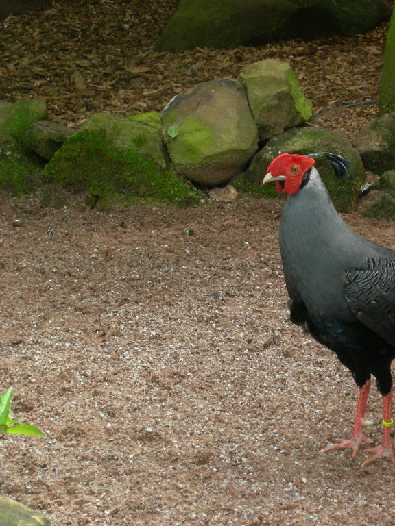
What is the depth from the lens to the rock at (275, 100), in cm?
525.0
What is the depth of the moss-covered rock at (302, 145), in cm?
501.6
